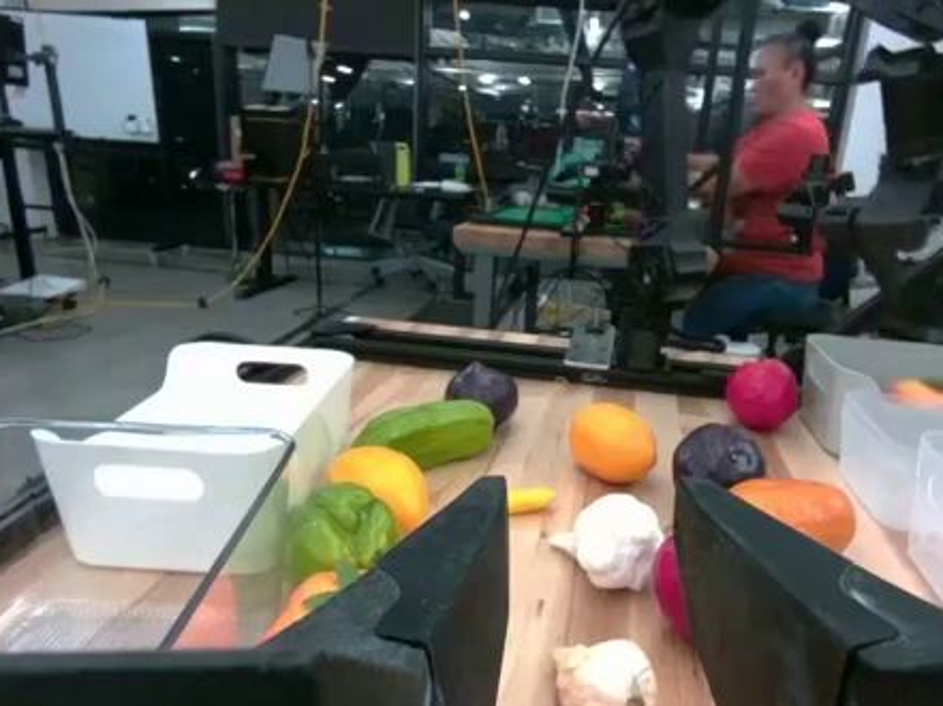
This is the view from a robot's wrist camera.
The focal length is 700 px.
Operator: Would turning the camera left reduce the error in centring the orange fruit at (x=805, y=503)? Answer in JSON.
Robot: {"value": "no"}
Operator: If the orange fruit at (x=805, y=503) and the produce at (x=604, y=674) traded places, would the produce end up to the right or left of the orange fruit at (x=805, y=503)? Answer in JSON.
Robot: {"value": "right"}
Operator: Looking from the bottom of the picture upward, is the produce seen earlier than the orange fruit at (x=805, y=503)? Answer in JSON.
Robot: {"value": "yes"}
